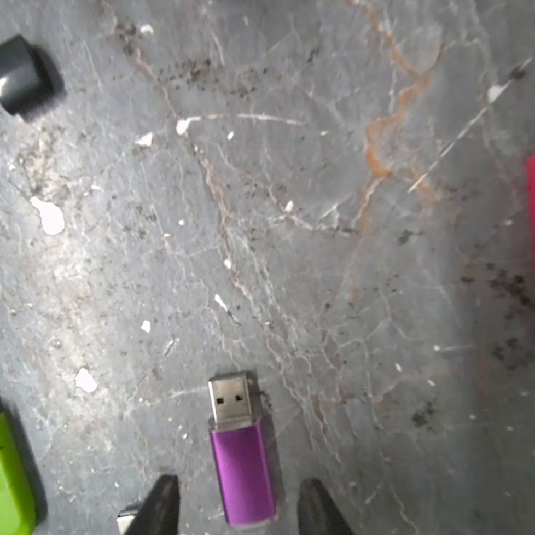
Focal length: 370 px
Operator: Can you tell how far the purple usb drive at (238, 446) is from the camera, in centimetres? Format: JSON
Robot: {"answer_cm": 11.9}
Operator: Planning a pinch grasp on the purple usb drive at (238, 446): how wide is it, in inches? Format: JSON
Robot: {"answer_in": 0.6}
